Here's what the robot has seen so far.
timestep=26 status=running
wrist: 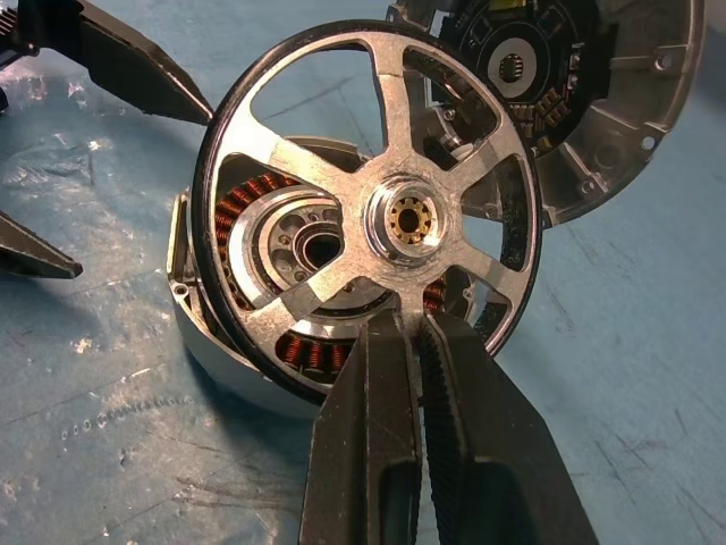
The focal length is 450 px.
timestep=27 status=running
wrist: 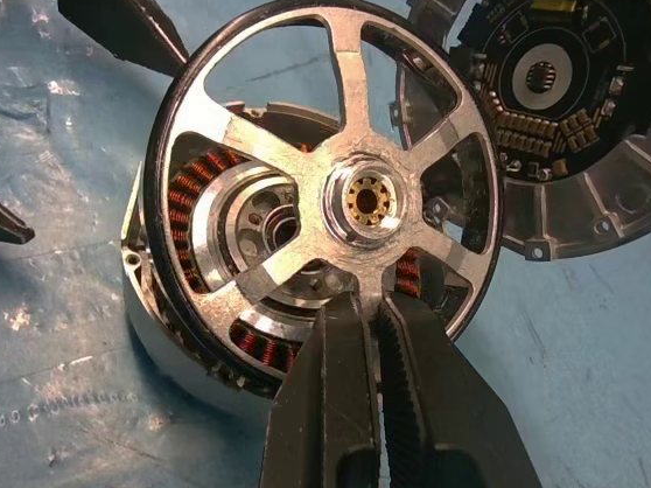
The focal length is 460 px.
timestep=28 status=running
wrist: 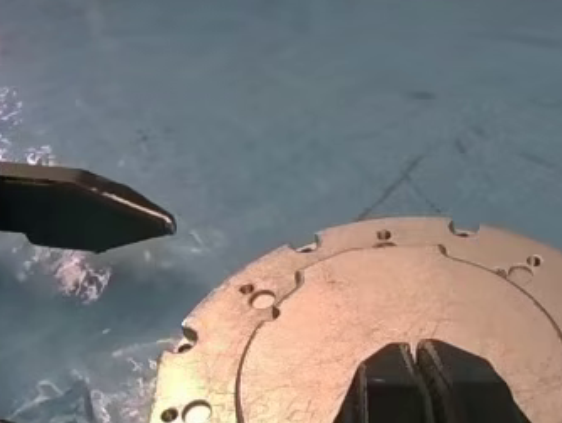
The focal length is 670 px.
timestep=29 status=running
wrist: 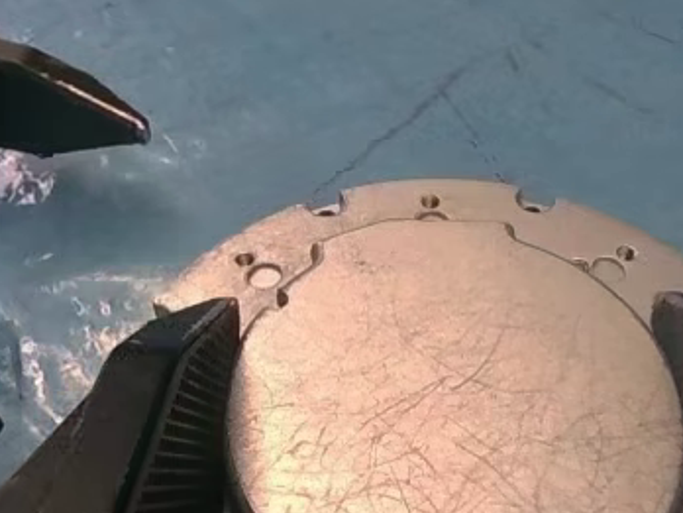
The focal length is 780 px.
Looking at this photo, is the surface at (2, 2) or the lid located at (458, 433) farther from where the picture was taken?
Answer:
The surface at (2, 2) is farther.
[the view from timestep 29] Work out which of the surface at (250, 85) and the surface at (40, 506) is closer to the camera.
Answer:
The surface at (40, 506) is in front.
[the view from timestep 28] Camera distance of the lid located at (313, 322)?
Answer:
About 12.1 cm.
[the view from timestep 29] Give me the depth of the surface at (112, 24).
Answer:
It's roughly 24.8 cm from the lens.
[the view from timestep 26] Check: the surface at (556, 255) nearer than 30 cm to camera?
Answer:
yes
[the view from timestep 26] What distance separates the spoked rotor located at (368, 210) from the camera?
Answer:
Approximately 9.4 cm.
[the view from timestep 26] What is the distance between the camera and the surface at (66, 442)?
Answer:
12.3 cm from the camera.
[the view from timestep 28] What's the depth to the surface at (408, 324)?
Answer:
The surface at (408, 324) sits about 11.7 cm away.
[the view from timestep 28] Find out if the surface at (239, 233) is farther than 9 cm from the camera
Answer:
yes
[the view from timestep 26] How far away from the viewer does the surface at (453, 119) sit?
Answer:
The camera is 10.9 cm from the surface at (453, 119).
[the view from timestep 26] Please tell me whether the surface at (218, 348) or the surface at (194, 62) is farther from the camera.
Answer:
The surface at (194, 62) is the more distant one.
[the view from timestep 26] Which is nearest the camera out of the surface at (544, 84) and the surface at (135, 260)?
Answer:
Should be the surface at (544, 84).
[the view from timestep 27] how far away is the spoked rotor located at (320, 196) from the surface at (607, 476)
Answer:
approx 17.5 cm
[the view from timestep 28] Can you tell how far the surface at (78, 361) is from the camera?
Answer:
It's roughly 19.3 cm from the lens.
